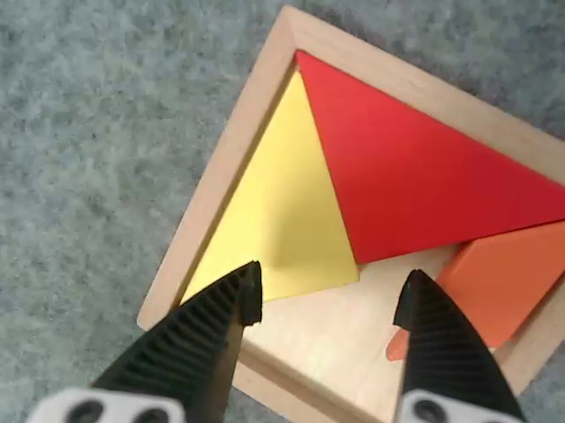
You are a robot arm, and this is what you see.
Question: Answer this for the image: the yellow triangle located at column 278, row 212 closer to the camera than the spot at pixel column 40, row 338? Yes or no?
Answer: yes

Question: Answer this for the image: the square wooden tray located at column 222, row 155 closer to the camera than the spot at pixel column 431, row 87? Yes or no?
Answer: no

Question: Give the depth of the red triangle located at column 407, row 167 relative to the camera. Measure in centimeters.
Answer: 11.9cm

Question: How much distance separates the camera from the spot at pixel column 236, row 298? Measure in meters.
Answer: 0.109m

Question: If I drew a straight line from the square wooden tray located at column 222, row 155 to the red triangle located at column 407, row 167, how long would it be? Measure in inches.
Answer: 2.4in

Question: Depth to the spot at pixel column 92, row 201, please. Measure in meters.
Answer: 0.155m

